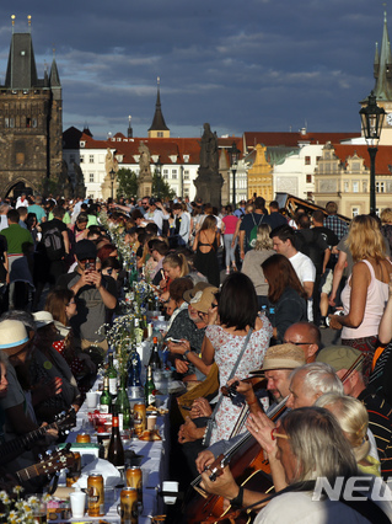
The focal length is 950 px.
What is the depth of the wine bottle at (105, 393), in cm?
624.0
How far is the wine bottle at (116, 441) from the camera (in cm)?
512.9
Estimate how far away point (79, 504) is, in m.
4.14
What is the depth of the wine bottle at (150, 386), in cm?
670.5
